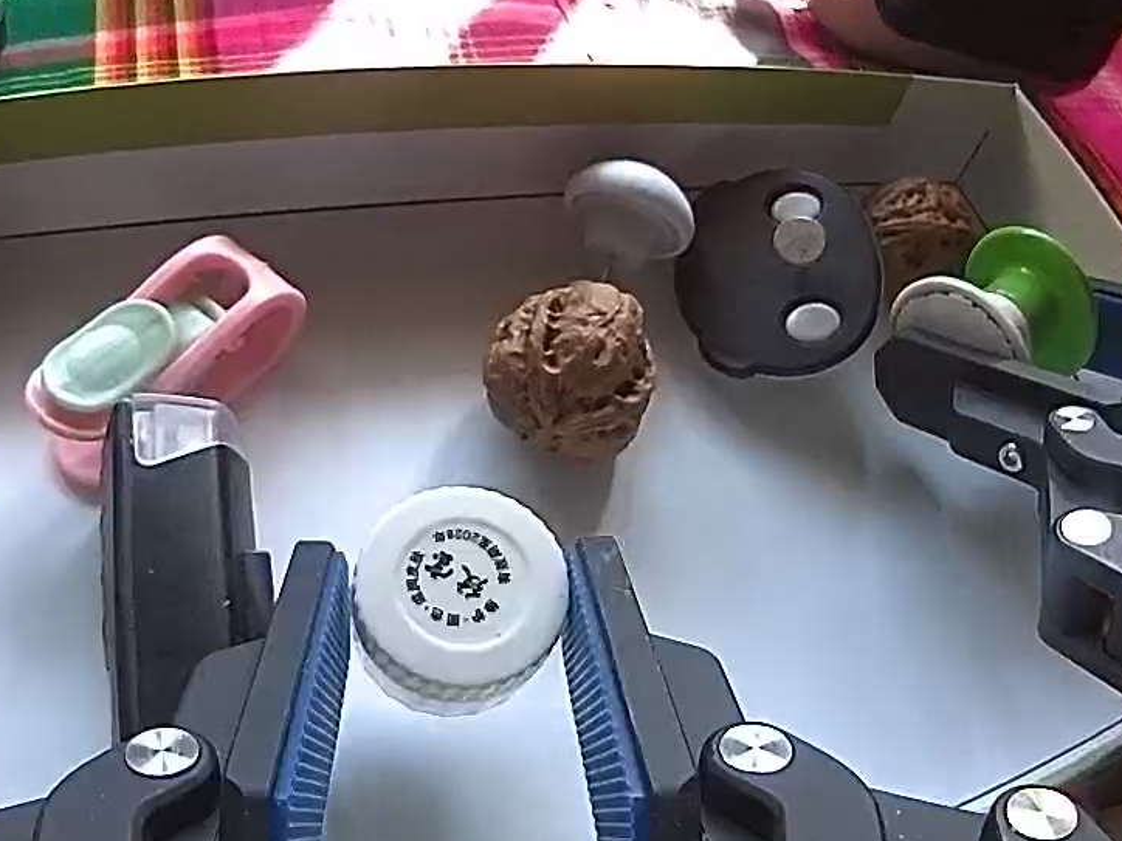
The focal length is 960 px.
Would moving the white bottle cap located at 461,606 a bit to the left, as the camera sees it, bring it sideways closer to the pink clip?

Yes.

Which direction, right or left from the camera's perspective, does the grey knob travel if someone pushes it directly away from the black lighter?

Right.

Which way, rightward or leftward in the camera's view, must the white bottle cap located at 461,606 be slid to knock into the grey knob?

Rightward.

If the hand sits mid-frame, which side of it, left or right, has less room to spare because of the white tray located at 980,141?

Right.

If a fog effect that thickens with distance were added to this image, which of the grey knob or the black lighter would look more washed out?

The grey knob.

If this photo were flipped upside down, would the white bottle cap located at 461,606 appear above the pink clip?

Yes.

